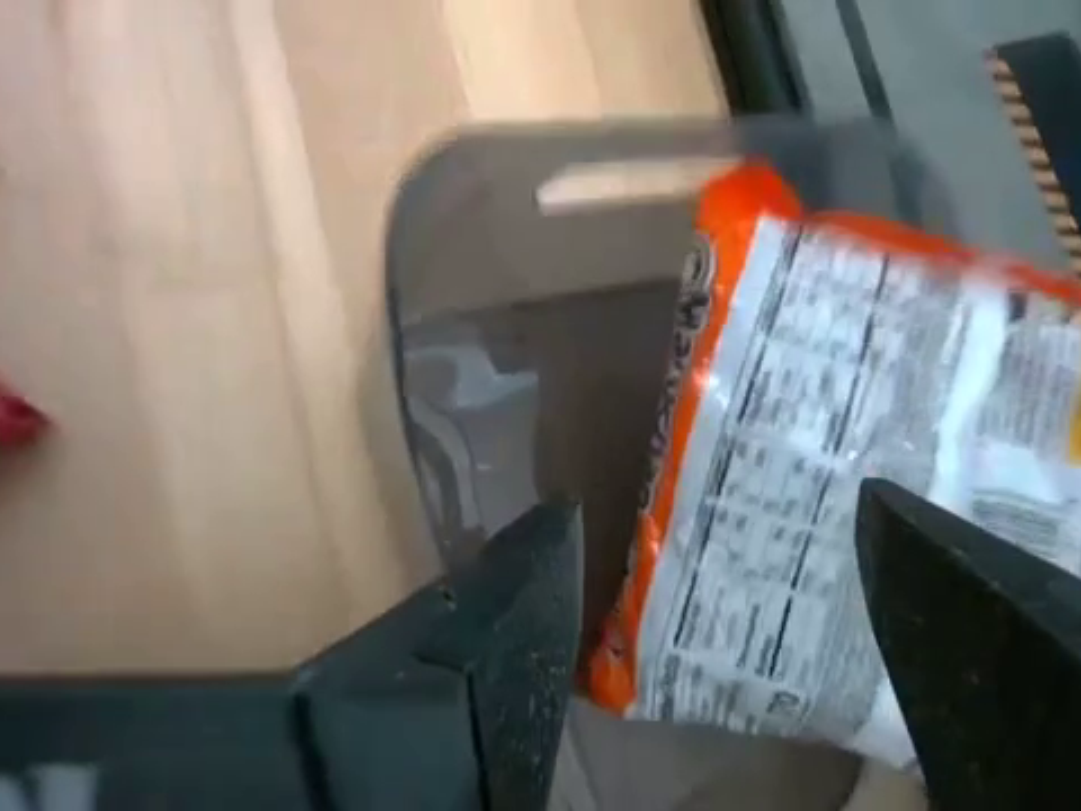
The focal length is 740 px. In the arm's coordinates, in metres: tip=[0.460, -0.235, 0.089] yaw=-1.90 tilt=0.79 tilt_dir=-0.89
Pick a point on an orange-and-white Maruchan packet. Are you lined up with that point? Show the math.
Orange-and-white Maruchan packet: pixel (890, 357)
Going straight down, the gripper lands at: (509, 565)
Error right in the picture: about 0.056 m
Error up in the picture: about 0.040 m
Picture right, in the arm's axes = (cos(yaw), sin(yaw)) = (cos(-1.90), sin(-1.90)) = (-0.323, -0.946)
Picture up, in the arm's axes = (-sin(yaw), cos(yaw)) = (0.946, -0.323)
Move = error right * picture right + error up * picture up = 0.056 * (-0.323, -0.946) + 0.040 * (0.946, -0.323) = (0.020, -0.066) m
Goal = tip + move = (0.460, -0.235) + (0.020, -0.066) = (0.480, -0.301) m
Length of the move = sqrt(0.020^2 + (-0.066)^2) = 0.069 m
Lined up (within 0.02 m)? 0.069 >= 0.02, so no
